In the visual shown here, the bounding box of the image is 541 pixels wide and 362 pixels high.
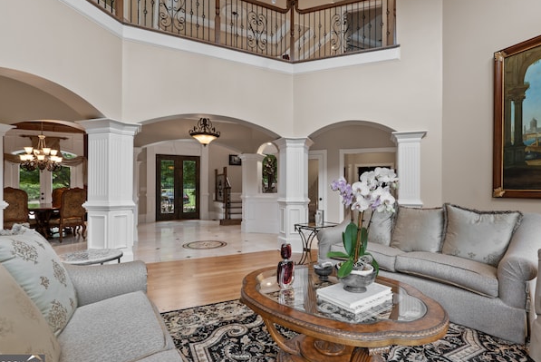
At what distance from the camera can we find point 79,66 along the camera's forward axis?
3461mm

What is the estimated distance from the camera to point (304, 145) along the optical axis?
5430 millimetres

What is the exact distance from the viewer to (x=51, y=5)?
314 centimetres

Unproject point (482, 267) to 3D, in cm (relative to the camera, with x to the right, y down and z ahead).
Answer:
(184, 75, 252)

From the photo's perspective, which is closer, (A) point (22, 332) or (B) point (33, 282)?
(A) point (22, 332)

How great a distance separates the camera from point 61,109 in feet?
15.6

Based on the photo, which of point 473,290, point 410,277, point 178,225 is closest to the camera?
point 473,290

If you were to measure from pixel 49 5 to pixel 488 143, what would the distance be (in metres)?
5.30

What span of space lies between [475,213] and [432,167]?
1.68 metres

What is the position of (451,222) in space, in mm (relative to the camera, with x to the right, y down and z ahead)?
(1904, 437, 3055)

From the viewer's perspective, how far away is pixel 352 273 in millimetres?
1744

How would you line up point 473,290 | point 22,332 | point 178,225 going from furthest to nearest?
point 178,225 > point 473,290 > point 22,332

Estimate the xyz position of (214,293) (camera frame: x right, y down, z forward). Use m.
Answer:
(-0.63, 1.25, 3.31)

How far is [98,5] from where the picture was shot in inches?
144

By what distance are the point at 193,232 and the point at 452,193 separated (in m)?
5.87

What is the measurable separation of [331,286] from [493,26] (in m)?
4.02

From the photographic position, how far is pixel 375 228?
3592 millimetres

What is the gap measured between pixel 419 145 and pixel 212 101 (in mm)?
3327

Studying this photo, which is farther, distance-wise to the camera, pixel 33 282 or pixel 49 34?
pixel 49 34

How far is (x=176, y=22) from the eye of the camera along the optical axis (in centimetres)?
721

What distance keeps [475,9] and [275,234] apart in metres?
5.72

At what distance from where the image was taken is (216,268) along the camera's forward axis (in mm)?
4348

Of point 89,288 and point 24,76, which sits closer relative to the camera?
point 89,288
